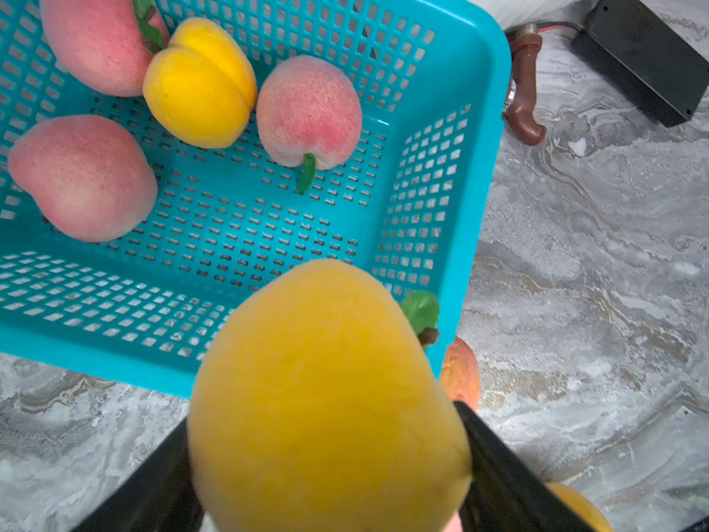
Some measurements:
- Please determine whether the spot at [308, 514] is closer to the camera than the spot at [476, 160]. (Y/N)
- Y
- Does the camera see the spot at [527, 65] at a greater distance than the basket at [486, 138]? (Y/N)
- Y
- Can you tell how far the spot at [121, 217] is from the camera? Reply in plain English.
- The depth of the spot at [121, 217] is 19.5 cm.
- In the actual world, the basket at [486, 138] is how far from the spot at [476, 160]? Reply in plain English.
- Straight-line distance, the basket at [486, 138] to the spot at [476, 160]: 1.5 cm.
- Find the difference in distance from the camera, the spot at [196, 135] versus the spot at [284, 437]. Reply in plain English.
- Relative to the camera, the spot at [196, 135] is deeper than the spot at [284, 437] by 13.8 cm.
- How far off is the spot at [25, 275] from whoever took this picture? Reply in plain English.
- The scene depth at the spot at [25, 275] is 18.3 cm.
